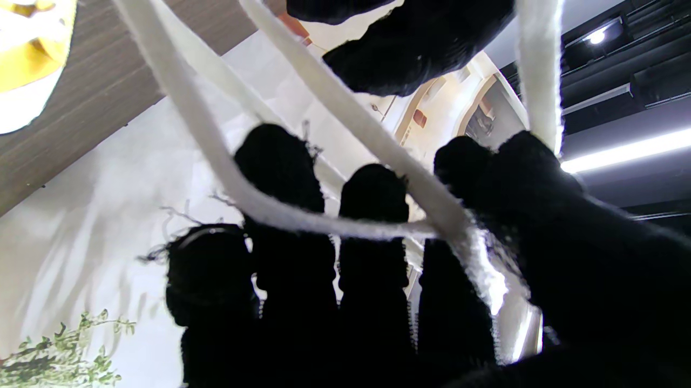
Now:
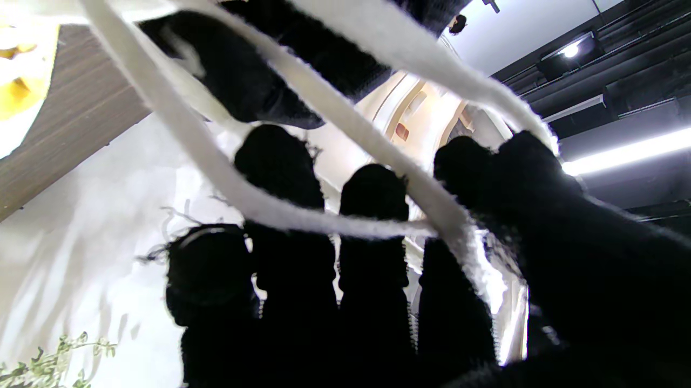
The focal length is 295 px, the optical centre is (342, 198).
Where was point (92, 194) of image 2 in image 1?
[111, 174]
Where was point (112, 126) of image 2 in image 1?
[131, 106]
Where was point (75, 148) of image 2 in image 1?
[94, 127]
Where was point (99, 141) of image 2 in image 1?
[117, 121]
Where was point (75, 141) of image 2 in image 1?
[94, 120]
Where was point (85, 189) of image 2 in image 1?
[105, 169]
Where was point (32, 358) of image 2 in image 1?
[55, 333]
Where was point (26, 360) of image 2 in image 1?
[49, 334]
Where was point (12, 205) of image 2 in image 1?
[34, 182]
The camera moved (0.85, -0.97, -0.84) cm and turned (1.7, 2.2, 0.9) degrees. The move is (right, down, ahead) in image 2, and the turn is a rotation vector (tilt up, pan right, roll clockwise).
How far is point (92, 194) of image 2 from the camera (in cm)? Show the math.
Same point in image 1: (111, 174)
Lens distortion: small
Corrected for the turn = (111, 174) rotated by (-1.7, -2.2, -0.9) degrees = (92, 186)
Disparity in y = 186 - 194 = -8 px, too small to triangulate
Depth ~ 36.2 cm
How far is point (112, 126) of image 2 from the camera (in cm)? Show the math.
Same point in image 1: (131, 106)
Lens distortion: small
Corrected for the turn = (131, 106) rotated by (-1.7, -2.2, -0.9) degrees = (114, 116)
Disparity in y = 116 - 126 = -10 px
Pixels from centre = 116 - 198 = -82 px
Depth = (focal length * move down - pixels from centre * move ahead) / disparity = (295 * (-0.97) - (-82) * (-0.84)) / (-10) = (-286.15 - 68.88) / (-10) = -355.03 / (-10) = 35.5 cm
